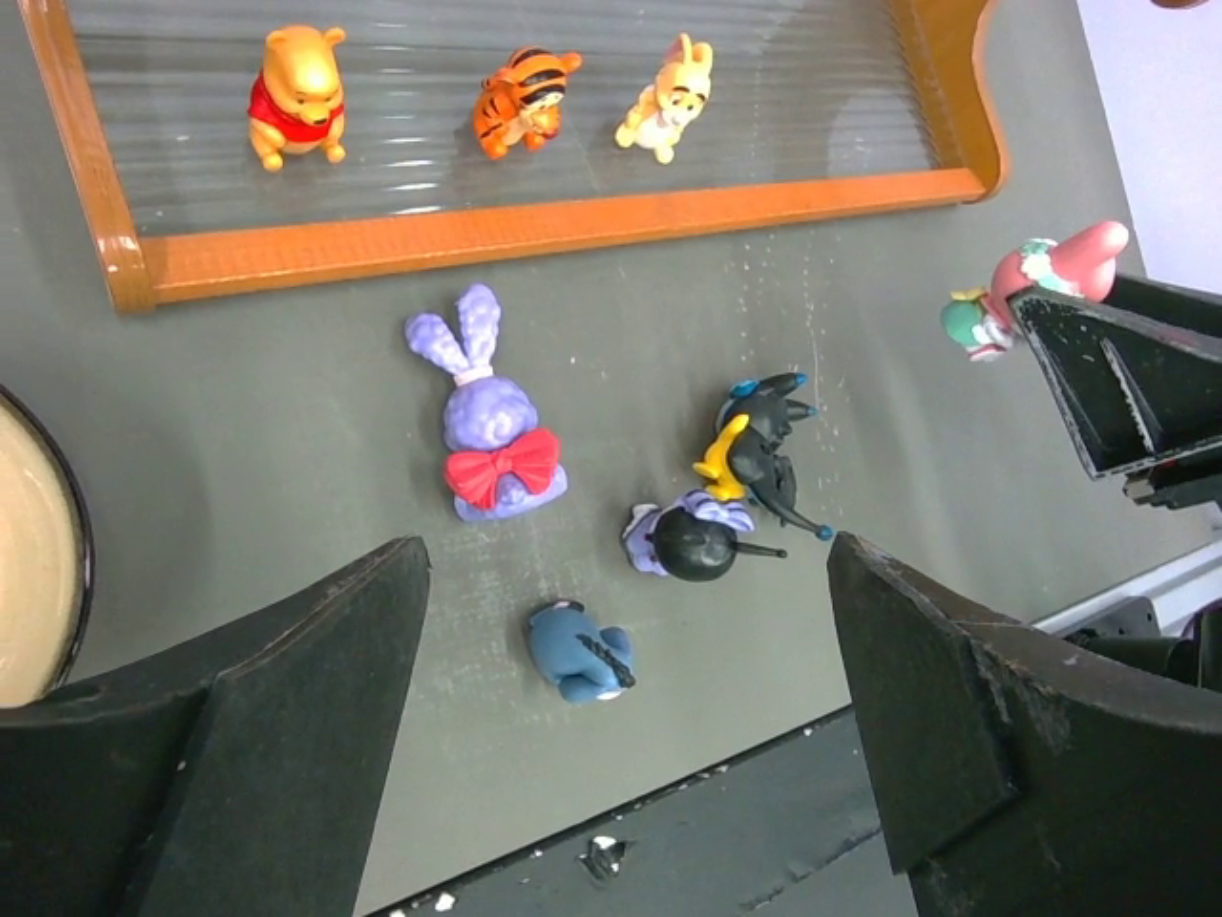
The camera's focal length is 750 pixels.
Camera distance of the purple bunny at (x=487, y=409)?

approximately 11.0 in

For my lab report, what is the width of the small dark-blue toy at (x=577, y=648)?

approximately 1.6 in

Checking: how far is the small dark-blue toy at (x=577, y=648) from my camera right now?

approximately 11.0 in

